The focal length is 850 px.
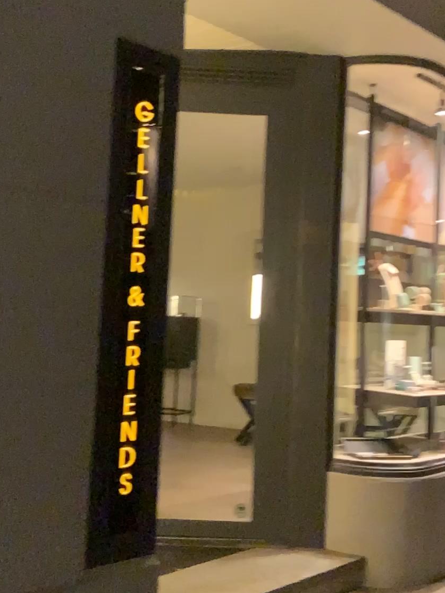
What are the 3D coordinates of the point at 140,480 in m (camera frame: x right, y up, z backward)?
(-0.24, -0.54, -2.52)

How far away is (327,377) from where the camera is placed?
426 cm

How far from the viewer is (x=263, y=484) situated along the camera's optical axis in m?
4.07

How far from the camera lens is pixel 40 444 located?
219 centimetres

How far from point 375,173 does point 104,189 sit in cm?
268

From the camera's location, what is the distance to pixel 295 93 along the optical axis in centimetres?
412

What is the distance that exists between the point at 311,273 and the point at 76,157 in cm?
208

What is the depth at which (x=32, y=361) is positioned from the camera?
2.16 metres

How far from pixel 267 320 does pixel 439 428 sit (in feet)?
4.58

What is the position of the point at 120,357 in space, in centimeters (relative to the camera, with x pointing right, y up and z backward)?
(-28, -17, -237)

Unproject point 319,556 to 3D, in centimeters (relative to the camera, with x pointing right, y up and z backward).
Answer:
(44, -118, -398)

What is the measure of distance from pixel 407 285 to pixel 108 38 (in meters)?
3.00

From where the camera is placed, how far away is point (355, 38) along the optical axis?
12.4ft

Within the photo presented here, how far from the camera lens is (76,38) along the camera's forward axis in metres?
2.23

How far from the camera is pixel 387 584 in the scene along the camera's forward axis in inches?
156

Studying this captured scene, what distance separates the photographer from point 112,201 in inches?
92.1
